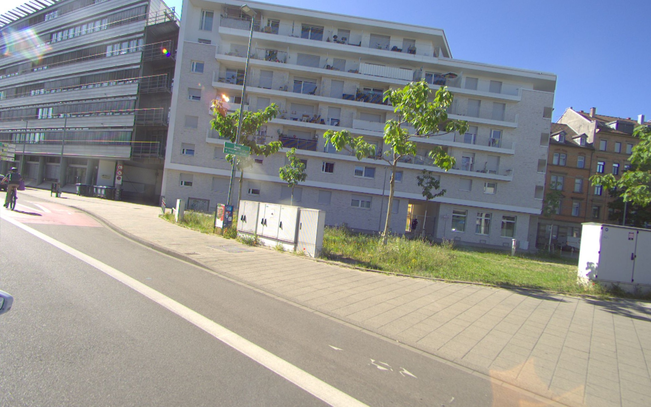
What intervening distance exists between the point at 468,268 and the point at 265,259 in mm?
7054

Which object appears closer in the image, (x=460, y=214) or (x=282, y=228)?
(x=282, y=228)

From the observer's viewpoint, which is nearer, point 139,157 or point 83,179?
point 139,157

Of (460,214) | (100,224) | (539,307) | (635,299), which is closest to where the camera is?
(539,307)

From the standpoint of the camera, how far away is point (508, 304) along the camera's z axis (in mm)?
6880

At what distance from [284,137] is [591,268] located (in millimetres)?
29175

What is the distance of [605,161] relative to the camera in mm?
52589

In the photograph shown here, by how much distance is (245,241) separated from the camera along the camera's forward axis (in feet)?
37.7

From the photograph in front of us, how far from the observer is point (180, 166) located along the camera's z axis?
112 feet

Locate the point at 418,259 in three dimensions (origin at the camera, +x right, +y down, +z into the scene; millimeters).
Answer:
(2731, 1350, 9946)

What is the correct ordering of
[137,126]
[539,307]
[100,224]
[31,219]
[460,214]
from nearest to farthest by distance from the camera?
1. [539,307]
2. [31,219]
3. [100,224]
4. [137,126]
5. [460,214]

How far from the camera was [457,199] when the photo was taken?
35.6m

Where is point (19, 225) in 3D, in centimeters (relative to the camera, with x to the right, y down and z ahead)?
(-990, 38, 1076)

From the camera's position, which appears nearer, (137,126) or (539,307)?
(539,307)

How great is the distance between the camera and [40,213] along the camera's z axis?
1593cm

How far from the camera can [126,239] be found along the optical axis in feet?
35.5

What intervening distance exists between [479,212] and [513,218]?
7820 mm

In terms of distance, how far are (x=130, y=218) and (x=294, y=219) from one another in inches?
467

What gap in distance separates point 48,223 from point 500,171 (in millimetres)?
37530

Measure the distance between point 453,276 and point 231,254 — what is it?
6.24 meters

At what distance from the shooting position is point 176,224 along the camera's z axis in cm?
1615

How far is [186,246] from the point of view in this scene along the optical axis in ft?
32.7

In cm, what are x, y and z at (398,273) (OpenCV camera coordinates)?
(185, 152, 862)
